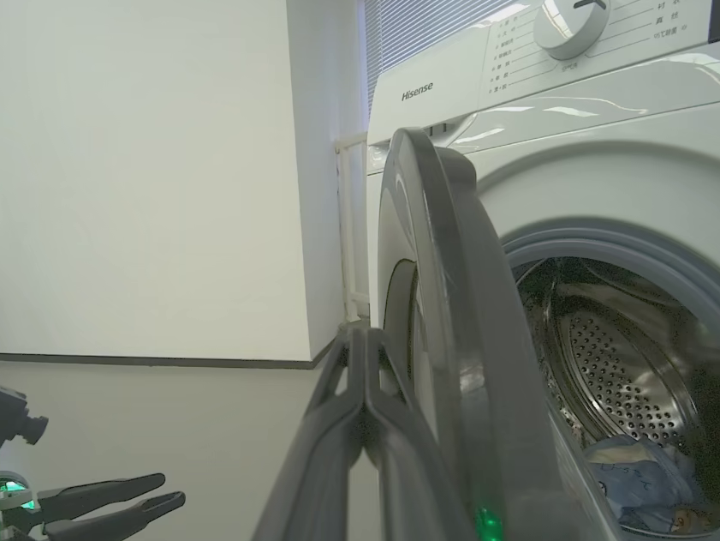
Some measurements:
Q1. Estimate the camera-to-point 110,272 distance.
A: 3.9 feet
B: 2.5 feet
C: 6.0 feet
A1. C: 6.0 feet

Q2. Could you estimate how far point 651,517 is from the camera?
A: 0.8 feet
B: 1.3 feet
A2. B: 1.3 feet

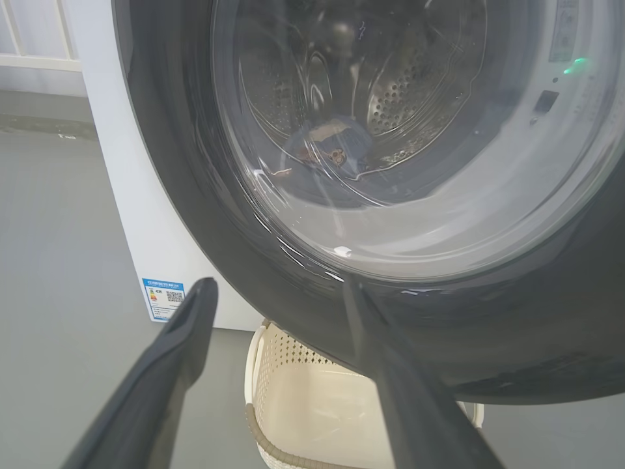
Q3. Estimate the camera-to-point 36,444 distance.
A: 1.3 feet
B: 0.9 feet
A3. A: 1.3 feet

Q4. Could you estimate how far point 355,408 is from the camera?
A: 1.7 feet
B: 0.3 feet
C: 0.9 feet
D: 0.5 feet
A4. A: 1.7 feet

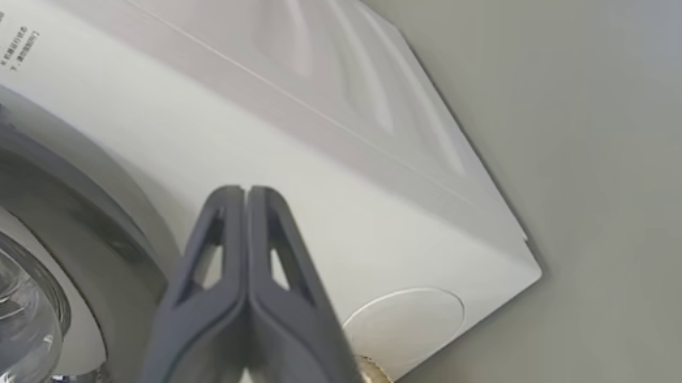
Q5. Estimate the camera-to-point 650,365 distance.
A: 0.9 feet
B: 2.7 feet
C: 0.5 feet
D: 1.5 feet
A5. D: 1.5 feet

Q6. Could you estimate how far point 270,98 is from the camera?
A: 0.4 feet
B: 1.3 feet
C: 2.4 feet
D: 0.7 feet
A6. B: 1.3 feet

